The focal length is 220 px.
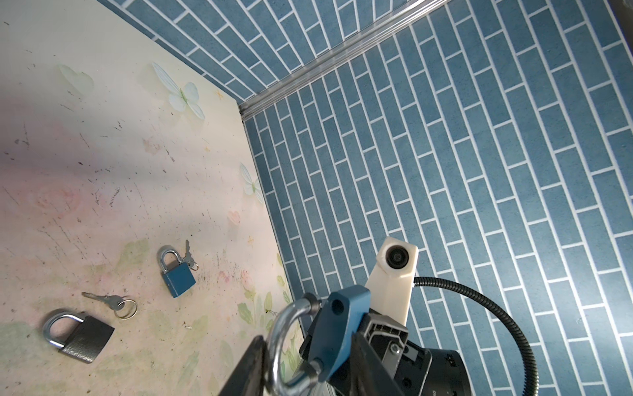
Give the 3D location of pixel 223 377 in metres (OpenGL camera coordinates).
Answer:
(-0.136, -0.240, -0.355)

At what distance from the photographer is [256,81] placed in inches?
24.73

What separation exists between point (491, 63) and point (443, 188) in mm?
281

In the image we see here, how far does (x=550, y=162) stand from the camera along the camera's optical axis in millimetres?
485

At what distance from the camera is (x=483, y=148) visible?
524mm

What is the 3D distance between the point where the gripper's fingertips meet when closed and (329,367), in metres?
0.032

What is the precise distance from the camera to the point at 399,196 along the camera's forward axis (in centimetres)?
59.0

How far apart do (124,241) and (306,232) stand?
18.19 inches

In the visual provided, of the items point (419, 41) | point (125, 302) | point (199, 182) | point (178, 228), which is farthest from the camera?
point (419, 41)

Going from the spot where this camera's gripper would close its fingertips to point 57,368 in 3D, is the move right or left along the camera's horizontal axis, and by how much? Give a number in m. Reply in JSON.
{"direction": "left", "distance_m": 0.227}

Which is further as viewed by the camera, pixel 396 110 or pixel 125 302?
pixel 396 110

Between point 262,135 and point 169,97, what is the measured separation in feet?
1.058

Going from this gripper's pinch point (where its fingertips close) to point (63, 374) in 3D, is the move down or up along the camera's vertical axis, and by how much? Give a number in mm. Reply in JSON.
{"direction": "down", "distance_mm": 83}

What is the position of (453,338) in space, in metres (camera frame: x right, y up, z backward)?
(0.371, -0.289, -0.563)

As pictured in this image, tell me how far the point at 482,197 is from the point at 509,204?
5.5 cm

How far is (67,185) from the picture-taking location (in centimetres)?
24.5

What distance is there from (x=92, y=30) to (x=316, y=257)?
61.3 cm

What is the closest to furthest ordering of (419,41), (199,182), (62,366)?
(62,366) < (199,182) < (419,41)

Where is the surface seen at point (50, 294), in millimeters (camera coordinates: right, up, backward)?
(-244, -68, -210)

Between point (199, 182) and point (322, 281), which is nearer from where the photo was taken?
point (199, 182)

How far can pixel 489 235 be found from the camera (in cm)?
52.7

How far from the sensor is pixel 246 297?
1.498ft

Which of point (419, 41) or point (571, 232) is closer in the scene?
point (571, 232)

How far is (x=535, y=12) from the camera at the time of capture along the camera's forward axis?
1.589 feet

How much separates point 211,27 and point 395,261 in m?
0.534

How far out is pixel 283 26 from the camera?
49.4 centimetres

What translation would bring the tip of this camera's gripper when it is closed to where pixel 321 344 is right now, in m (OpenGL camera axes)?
(0.008, -0.012, -0.022)
